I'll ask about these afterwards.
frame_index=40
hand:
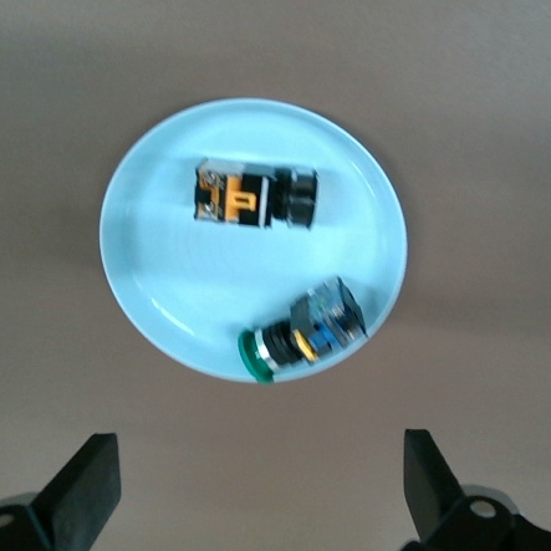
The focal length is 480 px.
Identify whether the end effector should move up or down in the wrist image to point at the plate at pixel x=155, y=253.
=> Up
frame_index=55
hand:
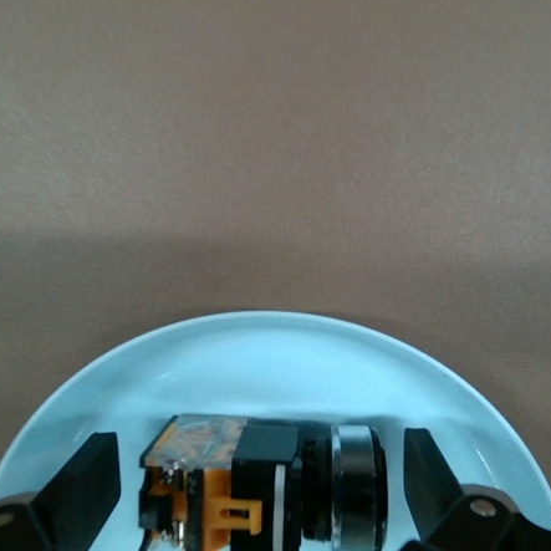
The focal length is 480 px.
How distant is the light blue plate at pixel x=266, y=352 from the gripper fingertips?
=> 3.3 cm
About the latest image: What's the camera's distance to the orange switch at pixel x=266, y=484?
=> 12.5 cm
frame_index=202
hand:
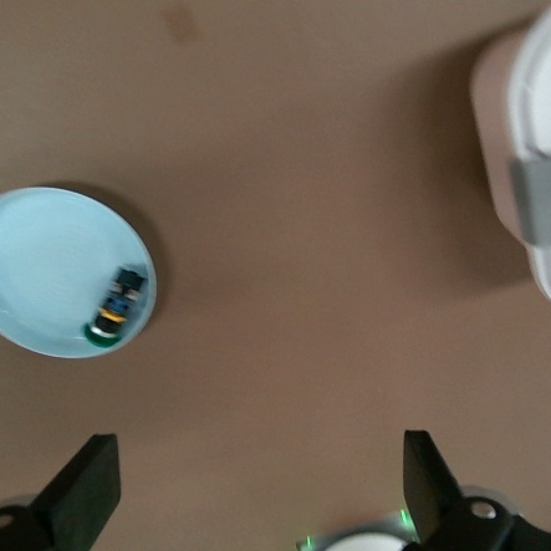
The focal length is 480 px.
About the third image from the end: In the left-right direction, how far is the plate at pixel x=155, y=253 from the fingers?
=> Left by 7.9 cm
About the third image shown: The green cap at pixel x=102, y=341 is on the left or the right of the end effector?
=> Left
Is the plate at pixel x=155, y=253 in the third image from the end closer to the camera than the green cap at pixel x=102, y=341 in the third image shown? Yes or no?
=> Yes
